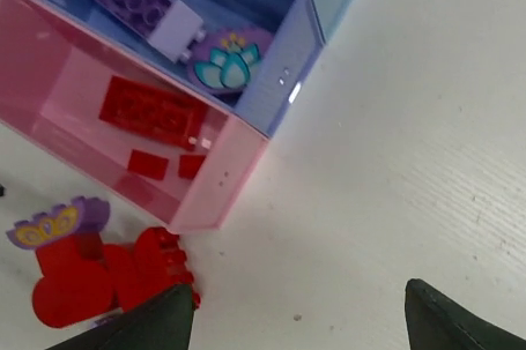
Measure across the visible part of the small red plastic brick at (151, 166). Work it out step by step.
Real size ≈ 2.6 cm
Endpoints: (130, 160), (166, 170)
Apparent size = √((166 − 130)² + (170 − 160)²) = 37 px
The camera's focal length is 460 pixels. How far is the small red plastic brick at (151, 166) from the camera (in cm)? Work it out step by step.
Depth = focal length × real size / apparent size = 460 × 2.6 / 37 = 32.3 cm
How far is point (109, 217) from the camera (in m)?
0.34
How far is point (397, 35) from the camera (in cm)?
30.5
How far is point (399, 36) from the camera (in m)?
0.30
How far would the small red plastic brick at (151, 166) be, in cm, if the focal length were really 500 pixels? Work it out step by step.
Depth = focal length × real size / apparent size = 500 × 2.6 / 37 = 35.1 cm
